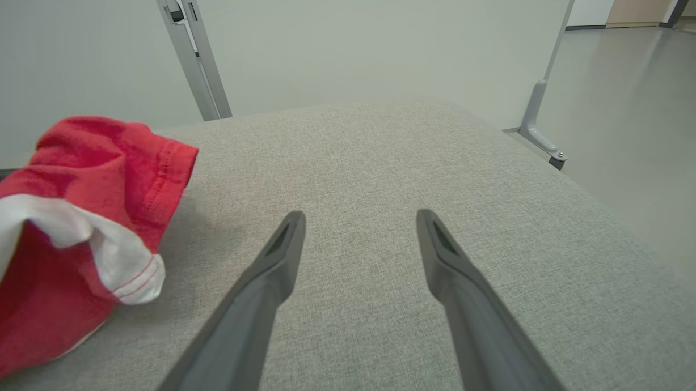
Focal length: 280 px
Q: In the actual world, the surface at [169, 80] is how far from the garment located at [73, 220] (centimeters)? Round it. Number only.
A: 67
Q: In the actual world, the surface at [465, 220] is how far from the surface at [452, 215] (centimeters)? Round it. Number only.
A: 1
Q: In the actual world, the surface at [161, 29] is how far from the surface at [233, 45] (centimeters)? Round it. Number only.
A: 15
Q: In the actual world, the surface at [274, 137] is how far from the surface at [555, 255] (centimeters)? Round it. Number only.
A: 31
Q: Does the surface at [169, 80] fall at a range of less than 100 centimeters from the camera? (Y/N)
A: Y
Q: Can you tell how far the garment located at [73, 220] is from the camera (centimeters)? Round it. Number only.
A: 13
